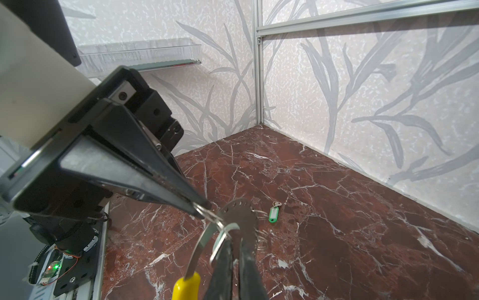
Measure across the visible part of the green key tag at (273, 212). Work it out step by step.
Physical size ~ 6.0 cm
Opposite edges: (271, 223), (277, 201)
Apparent size = sqrt((277 - 271)**2 + (223 - 201)**2) = 23 px
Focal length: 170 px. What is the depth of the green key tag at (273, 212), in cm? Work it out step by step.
Depth = focal length * physical size / apparent size = 170 * 6.0 / 23 = 44.3 cm
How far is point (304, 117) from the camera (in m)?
0.689
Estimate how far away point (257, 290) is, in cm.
6.1
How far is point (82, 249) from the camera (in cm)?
39.6
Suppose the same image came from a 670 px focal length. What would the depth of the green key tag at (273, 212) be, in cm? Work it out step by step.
Depth = focal length * physical size / apparent size = 670 * 6.0 / 23 = 174.8 cm
